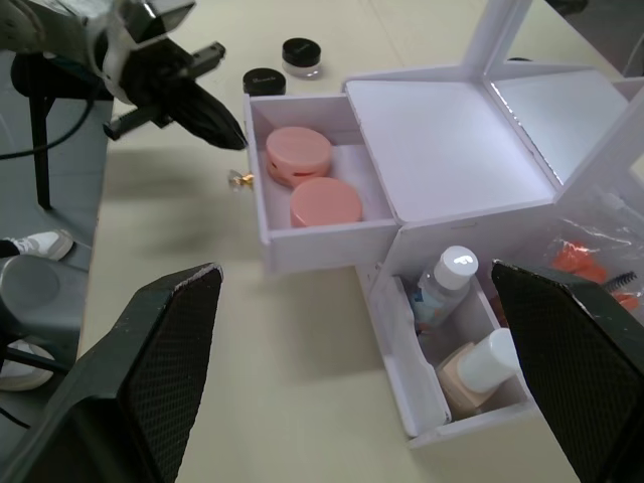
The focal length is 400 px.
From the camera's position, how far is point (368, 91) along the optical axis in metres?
0.330

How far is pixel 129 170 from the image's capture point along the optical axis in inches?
16.03

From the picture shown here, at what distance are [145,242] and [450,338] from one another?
278mm

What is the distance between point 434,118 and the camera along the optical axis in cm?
31.9

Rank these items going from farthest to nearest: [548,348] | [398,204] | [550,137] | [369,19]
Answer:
[369,19]
[550,137]
[398,204]
[548,348]

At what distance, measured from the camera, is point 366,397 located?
30.5cm

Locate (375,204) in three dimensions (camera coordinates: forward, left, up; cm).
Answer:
(31.0, -4.2, 2.6)

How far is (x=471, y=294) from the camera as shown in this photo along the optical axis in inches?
11.29

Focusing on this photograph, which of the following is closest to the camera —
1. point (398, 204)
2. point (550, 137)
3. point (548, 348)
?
point (548, 348)

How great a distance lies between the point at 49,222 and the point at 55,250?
0.492 feet

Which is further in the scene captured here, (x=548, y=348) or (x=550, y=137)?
(x=550, y=137)

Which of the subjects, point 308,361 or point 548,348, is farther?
point 308,361

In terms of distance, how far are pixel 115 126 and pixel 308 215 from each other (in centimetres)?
18.3

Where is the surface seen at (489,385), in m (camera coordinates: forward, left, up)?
(0.224, -0.096, -0.084)

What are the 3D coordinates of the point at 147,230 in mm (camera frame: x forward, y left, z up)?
(369, 163, 7)

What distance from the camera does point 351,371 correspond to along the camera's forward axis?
31.5 cm

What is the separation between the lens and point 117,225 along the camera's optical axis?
36.8cm

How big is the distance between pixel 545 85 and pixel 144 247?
0.395 m

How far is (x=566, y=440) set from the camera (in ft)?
0.242

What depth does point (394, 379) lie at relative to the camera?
11.89 inches

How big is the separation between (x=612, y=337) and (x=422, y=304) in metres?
0.218

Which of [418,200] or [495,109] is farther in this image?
[495,109]

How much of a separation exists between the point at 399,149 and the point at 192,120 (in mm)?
174
